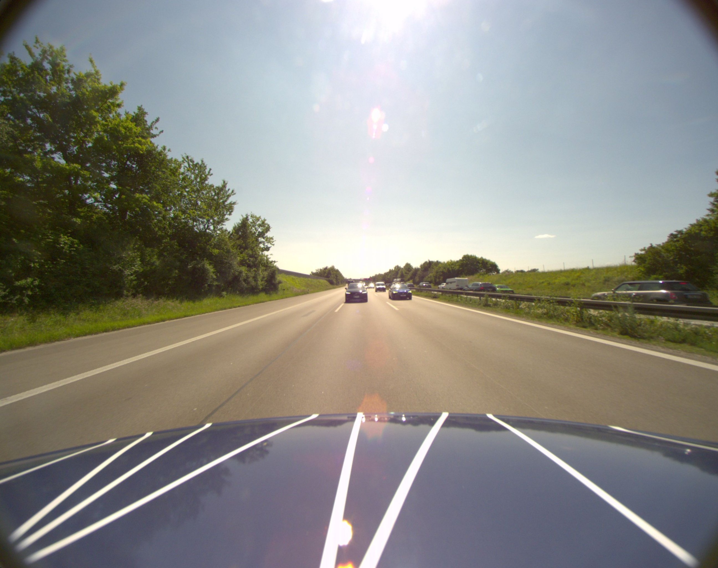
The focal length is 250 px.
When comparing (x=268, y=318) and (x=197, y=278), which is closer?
(x=268, y=318)

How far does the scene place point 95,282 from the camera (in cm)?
1338

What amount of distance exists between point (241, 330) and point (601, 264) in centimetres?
4837

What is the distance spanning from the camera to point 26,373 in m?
5.34

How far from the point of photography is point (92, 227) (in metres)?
14.6

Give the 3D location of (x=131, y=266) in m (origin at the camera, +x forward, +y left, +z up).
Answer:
(15.49, 14.04, 1.22)

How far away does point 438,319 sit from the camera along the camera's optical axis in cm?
1093

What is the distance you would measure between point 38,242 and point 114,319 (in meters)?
4.35

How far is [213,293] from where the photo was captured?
24.5 metres

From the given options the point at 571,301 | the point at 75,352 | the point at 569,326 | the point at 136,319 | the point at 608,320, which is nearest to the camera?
the point at 75,352

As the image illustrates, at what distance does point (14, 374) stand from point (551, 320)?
1535 centimetres

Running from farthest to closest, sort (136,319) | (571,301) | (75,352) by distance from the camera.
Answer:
(136,319), (571,301), (75,352)

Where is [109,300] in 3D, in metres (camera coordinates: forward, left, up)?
(14.28, 14.20, -0.76)

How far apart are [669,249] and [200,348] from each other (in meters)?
40.3

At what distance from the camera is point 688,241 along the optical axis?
23294 millimetres

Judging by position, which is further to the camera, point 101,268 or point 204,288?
point 204,288

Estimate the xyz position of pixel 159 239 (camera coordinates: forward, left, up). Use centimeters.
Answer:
(1830, 1461, 342)

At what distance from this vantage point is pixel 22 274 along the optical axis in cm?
1048

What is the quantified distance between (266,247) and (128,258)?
25709 millimetres

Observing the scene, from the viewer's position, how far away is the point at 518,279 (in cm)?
5066

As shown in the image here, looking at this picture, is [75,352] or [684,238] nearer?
[75,352]

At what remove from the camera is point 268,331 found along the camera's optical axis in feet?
30.4

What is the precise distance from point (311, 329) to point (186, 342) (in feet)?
13.1
